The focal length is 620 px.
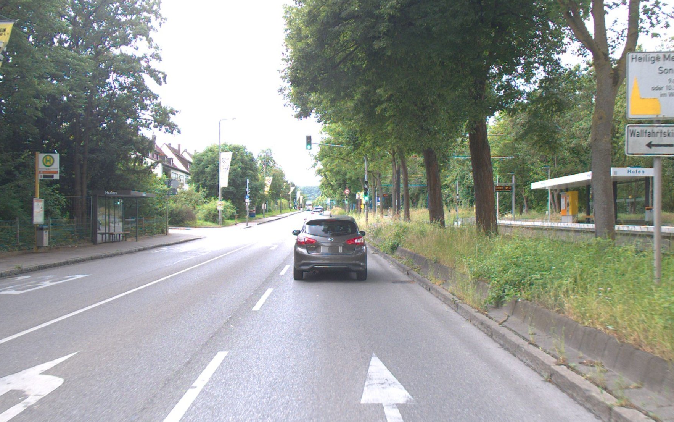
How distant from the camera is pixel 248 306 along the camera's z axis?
10.4 m

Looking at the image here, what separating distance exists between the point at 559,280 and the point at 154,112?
26.3 metres

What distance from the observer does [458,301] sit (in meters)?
10.1

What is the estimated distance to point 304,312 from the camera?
986 centimetres

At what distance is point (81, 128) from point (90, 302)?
20.5 meters

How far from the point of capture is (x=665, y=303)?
494 cm

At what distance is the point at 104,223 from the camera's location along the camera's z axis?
3241 centimetres

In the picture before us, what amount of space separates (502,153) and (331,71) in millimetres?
46230

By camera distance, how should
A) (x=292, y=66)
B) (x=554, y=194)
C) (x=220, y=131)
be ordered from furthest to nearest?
(x=220, y=131) > (x=554, y=194) > (x=292, y=66)

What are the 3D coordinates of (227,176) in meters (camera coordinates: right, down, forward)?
(-11.67, -3.53, 65.73)

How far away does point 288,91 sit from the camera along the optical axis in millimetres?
18436

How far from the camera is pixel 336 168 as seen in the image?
58.2 metres

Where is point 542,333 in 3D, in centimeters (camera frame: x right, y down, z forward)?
(239, 136, 714)

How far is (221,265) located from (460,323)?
35.3 feet

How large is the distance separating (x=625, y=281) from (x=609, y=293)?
201 millimetres

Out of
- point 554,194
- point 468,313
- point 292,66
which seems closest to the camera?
point 468,313

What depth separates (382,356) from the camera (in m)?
6.83

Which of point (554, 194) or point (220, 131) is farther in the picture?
point (220, 131)

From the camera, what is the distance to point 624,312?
19.2 ft

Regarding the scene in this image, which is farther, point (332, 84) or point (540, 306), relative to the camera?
point (332, 84)

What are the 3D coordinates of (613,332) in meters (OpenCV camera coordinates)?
(2.65, 1.11, 5.86)

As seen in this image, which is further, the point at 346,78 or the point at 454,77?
the point at 346,78

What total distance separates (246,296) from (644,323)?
7.56 meters
